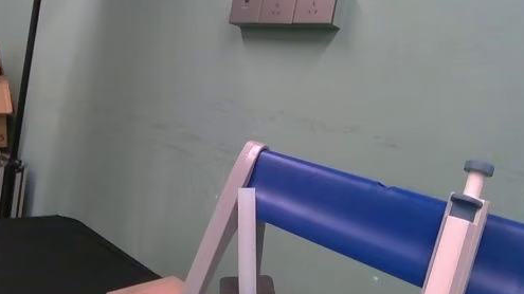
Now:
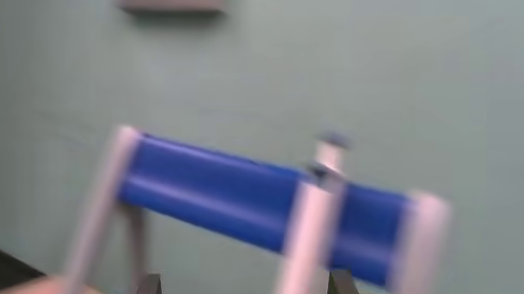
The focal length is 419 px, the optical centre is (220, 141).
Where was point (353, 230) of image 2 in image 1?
[496, 267]
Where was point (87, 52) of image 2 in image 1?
[197, 64]
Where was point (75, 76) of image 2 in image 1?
[185, 87]
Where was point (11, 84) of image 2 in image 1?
[126, 92]
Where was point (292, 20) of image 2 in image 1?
[412, 35]
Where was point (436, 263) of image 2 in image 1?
out of view
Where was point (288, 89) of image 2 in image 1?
[404, 106]
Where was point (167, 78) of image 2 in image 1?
[275, 91]
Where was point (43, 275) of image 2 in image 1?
[155, 274]
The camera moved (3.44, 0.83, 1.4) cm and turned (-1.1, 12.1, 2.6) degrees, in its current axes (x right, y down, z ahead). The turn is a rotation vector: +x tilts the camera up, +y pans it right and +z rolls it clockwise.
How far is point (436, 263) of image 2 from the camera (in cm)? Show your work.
In image 1: out of view, so can't triangulate
Depth by eye: about 60.9 cm
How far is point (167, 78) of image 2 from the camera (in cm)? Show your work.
In image 1: (275, 91)
Lens distortion: small
With the camera's turn undone = (275, 91) rotated by (1.1, -12.1, -2.6) degrees = (184, 83)
Disparity in x = 184 - 167 = 17 px
Pixels from centre = 184 - 220 = -36 px
Depth = (focal length * move right - pixels from centre * move ahead) / disparity = (419 * 3.44 - (-36) * 1.4) / 17 = (1441.36 - (-50.4)) / 17 = 1491.76 / 17 = 87.8 cm
